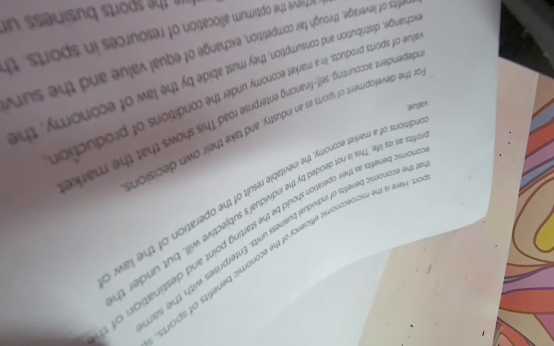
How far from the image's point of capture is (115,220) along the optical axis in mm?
91

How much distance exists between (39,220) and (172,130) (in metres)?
0.04

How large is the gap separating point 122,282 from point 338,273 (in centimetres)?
10.9

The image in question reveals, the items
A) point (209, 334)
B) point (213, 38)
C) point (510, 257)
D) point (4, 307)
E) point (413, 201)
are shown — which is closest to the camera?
point (4, 307)

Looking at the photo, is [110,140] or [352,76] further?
[352,76]

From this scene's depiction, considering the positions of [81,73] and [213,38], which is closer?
[81,73]

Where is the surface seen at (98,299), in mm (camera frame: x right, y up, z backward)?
(-47, -31, -92)

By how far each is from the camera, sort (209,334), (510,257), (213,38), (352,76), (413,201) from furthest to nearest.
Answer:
(510,257) → (413,201) → (352,76) → (209,334) → (213,38)

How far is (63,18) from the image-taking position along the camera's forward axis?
75 millimetres

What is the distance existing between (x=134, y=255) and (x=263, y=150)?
0.05 m

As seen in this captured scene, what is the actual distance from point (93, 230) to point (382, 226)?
0.478ft

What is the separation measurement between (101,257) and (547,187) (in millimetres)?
628

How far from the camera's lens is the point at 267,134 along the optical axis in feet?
0.40

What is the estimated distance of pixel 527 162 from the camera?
534 millimetres

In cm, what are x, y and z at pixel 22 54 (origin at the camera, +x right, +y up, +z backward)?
(-5.2, 2.2, -7.1)

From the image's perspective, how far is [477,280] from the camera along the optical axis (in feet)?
1.34

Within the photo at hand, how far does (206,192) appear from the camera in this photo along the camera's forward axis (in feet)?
0.36

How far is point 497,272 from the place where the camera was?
0.49 m

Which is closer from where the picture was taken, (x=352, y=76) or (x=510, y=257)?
(x=352, y=76)

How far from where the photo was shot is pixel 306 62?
0.13 m

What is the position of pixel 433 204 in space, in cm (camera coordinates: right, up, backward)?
(9.2, -1.8, -20.4)

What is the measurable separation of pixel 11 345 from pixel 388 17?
0.508ft

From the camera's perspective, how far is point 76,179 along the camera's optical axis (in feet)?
0.27
